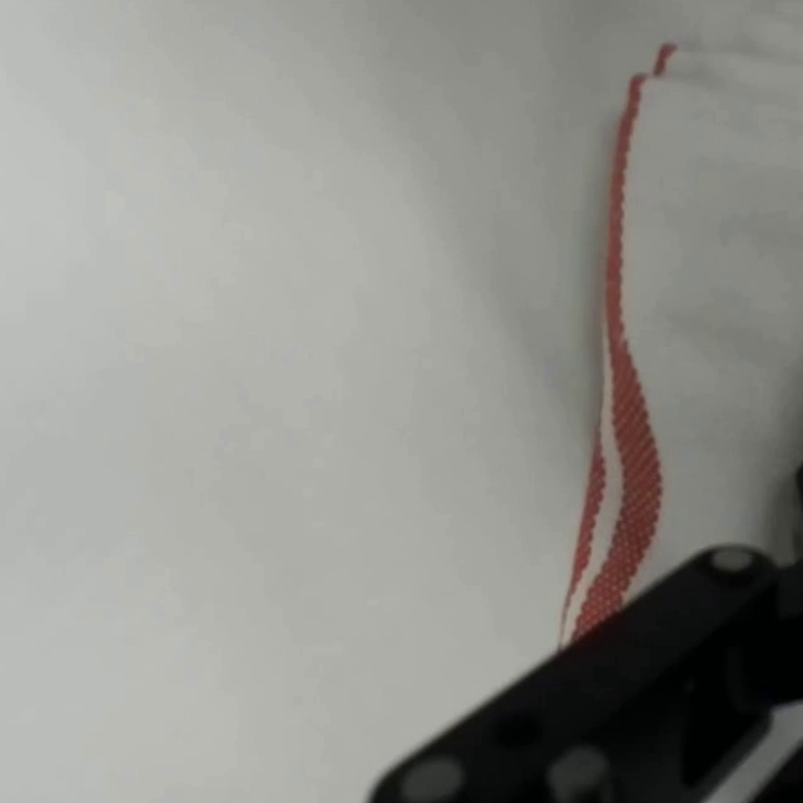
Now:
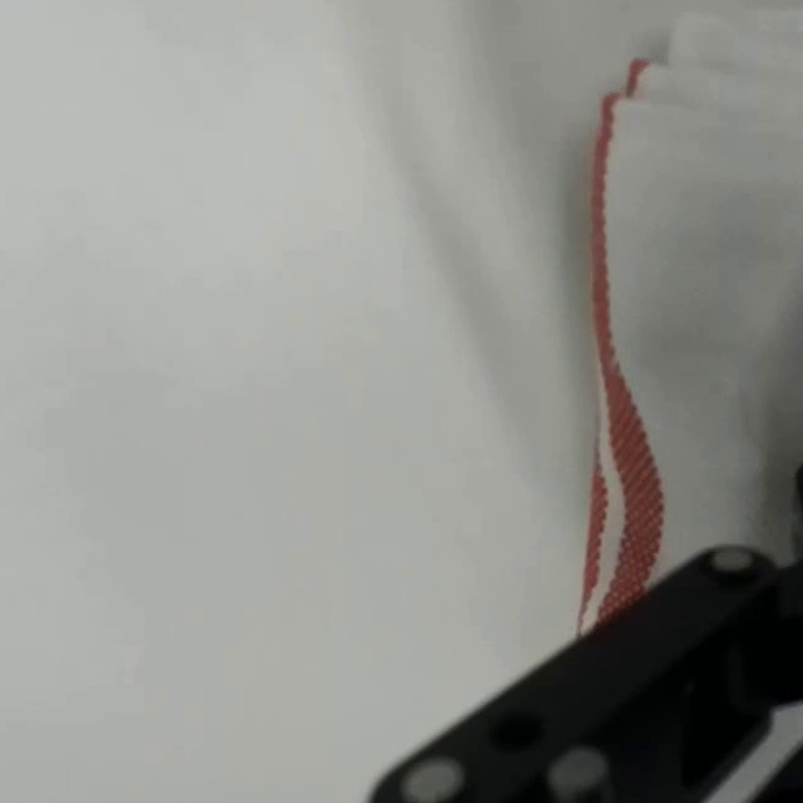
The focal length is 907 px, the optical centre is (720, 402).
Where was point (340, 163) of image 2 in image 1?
[193, 478]
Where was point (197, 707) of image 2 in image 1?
out of view
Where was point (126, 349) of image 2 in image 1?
[64, 666]
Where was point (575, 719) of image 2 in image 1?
on the gripper
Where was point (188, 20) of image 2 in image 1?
[49, 393]
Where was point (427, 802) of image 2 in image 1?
on the gripper
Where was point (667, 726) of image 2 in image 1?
on the gripper
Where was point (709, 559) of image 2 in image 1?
on the gripper
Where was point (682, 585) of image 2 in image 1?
on the gripper
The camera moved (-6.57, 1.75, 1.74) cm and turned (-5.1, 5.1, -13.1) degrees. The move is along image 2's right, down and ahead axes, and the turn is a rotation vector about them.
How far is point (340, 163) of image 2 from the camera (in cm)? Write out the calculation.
Match in image 1: (193, 478)
Lens distortion: small
With the camera's turn undone = (193, 478) rotated by (5.1, -5.1, 13.1) degrees = (84, 261)
Shift in x = 84 - 340 = -256 px
Pixels from centre = 84 - 720 = -636 px
Depth = (focal length × move right - pixels from centre × move ahead) / shift = (907 × (-6.57) - (-636) × 1.74) / (-256) = (-5958.99 - (-1106.64)) / (-256) = -4852.35 / (-256) = 19.0 cm
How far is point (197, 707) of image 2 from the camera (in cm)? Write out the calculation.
Match in image 1: out of view, so can't triangulate
Estimated depth ≈ 23.7 cm
